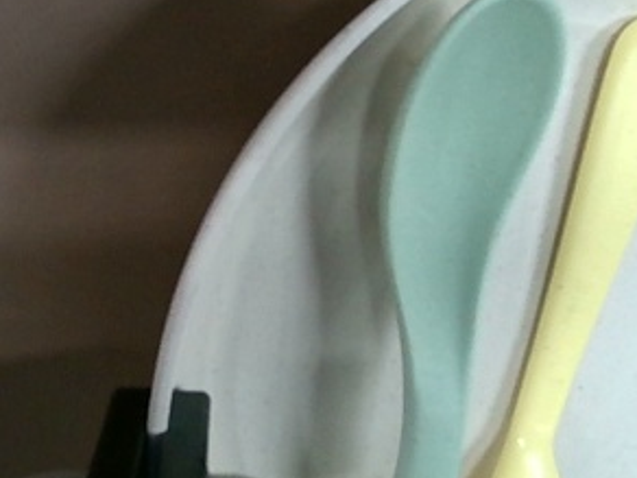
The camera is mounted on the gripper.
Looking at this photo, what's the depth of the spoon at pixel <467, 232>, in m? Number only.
0.179
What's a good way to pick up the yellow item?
Grip it gently across its narrow part.
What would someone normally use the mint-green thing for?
It is normally used for scooping up and eating food.
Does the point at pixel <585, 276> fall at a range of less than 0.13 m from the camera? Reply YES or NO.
NO
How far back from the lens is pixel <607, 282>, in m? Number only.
0.206
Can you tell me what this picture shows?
A mint-green spoon and a yellow utensil lie in a pale, round-edged dish on a brown surface, with dark gripper tips at the lower left.
